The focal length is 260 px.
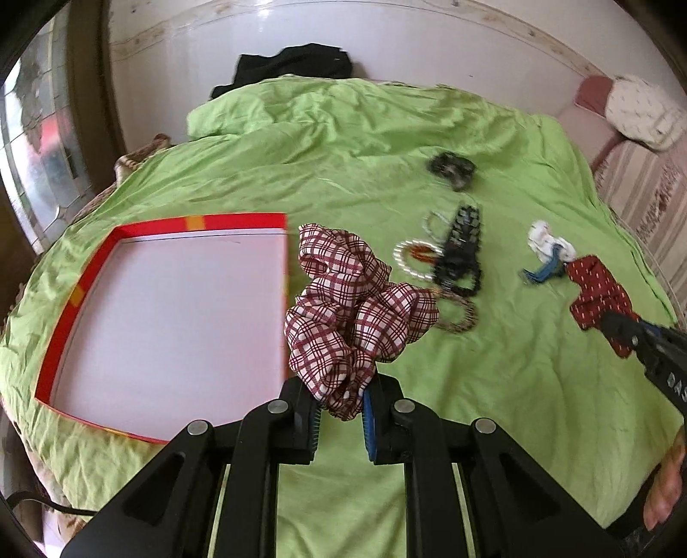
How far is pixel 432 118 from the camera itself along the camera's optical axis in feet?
1.591

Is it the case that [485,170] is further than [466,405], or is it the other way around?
[485,170]

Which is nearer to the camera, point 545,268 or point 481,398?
point 481,398

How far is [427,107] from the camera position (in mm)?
478

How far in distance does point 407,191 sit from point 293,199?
19.5cm

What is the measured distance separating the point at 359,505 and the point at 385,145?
60.7cm

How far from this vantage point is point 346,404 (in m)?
0.091

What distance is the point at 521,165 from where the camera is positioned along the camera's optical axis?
1.631 feet

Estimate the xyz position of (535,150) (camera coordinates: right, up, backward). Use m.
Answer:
(0.493, 0.348, -0.467)

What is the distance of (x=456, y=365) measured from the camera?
211 mm

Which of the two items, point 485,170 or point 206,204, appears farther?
point 485,170

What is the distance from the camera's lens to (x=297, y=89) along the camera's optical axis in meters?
0.512

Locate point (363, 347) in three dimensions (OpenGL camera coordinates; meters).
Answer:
(0.008, -0.023, -0.097)

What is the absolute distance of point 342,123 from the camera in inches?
19.90

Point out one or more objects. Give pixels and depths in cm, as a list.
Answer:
- green bedspread (494, 386): 19.4 cm

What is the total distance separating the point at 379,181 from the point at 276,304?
0.312 metres

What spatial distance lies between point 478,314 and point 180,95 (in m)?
1.162

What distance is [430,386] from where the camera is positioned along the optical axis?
19.6 centimetres
